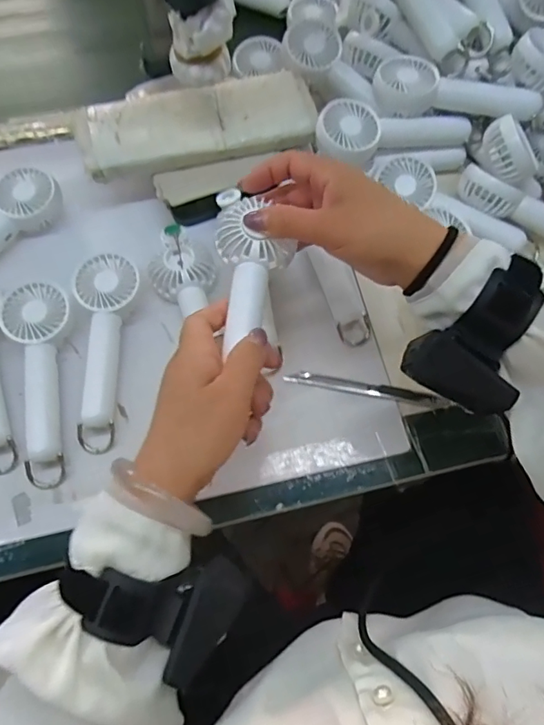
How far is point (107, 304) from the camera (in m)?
0.401
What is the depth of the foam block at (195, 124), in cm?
46.9
